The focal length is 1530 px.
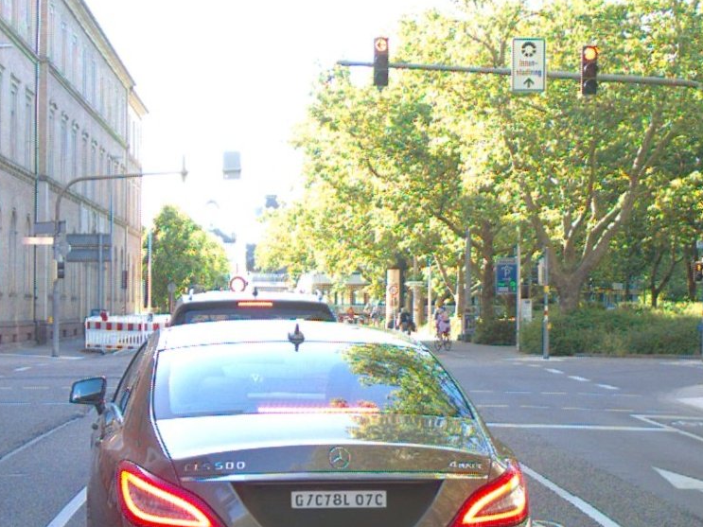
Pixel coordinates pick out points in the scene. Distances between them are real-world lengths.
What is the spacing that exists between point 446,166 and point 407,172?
10.3 feet

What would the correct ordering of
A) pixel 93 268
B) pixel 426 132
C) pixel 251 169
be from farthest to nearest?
pixel 93 268, pixel 426 132, pixel 251 169

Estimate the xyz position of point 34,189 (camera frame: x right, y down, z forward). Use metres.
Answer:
(-11.64, -2.59, 55.81)

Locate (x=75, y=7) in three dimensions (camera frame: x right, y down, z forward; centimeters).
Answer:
(-1147, -1015, 6341)

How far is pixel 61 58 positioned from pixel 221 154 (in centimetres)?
1566

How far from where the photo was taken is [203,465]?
18.5 feet

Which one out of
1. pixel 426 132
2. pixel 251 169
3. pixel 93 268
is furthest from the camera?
pixel 93 268

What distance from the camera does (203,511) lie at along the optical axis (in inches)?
221

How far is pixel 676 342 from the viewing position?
48.6 m

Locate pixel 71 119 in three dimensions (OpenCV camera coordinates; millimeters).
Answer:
(-11613, -5695, 63198)

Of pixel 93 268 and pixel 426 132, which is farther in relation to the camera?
pixel 93 268

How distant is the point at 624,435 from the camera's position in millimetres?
19350

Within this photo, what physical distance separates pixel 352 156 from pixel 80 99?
44.0 feet

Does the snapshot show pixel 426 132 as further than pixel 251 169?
Yes

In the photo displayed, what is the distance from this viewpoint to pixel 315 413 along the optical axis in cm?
568

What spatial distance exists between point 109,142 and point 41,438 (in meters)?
59.5

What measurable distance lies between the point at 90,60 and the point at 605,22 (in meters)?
30.7

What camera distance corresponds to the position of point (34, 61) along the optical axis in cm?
5523

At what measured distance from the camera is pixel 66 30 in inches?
2460

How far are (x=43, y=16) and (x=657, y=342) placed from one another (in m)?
25.1

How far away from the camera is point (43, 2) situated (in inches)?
2228

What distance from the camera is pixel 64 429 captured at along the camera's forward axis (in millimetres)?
19507
